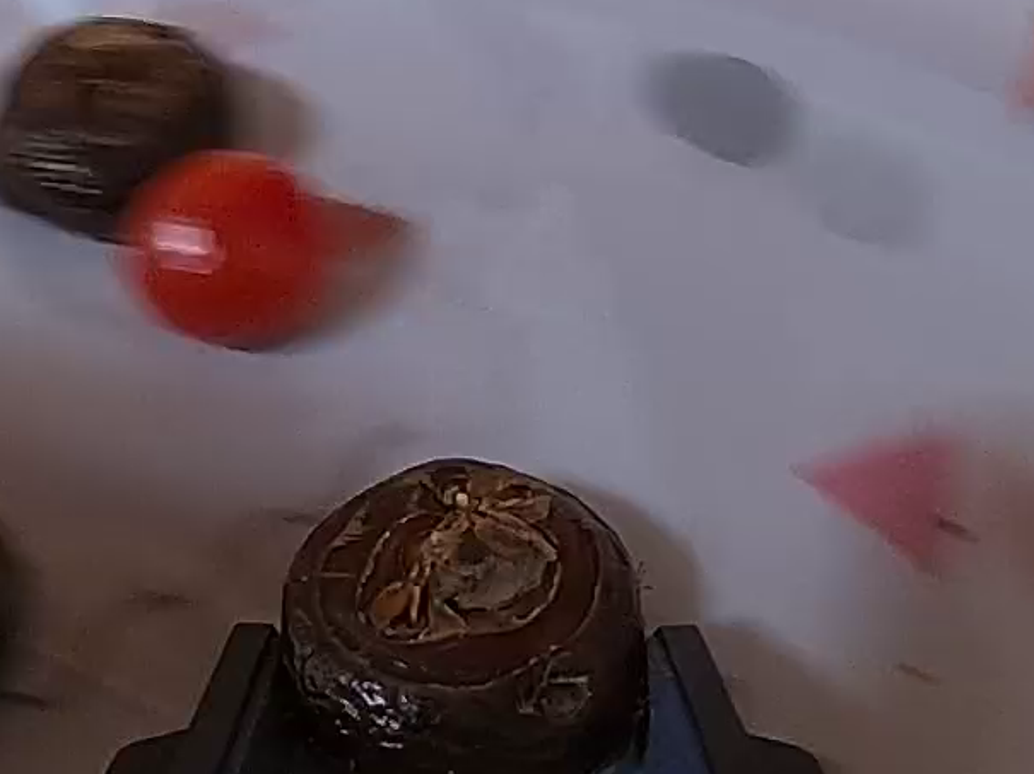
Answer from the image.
[request] For someone facing the camera, would it be right to tell them the dark brown round fruit at (462, 609) is on their right compared to the small red tomato at (224, 231)?
[reply] no
[request] If the items were numbered upward starting from the bottom of the picture, which of the small red tomato at (224, 231) or the dark brown round fruit at (462, 609) gets the smaller number?
[reply] the dark brown round fruit
[request] If I tell someone standing where the camera is to look right of the dark brown round fruit at (462, 609) to find the small red tomato at (224, 231), is that correct advice?
[reply] no
